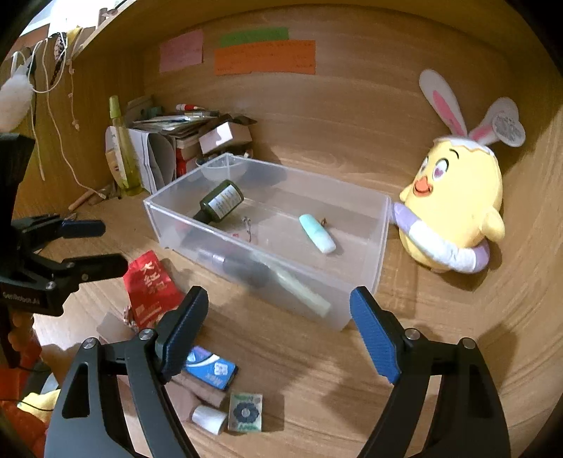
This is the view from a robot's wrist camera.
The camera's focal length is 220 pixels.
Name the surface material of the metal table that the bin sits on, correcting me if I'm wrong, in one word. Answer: Wood
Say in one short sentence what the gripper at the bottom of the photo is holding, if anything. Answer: The gripper is open and isn't holding anything.
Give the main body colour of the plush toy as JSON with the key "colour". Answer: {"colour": "yellow"}
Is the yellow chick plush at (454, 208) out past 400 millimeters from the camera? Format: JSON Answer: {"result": false}
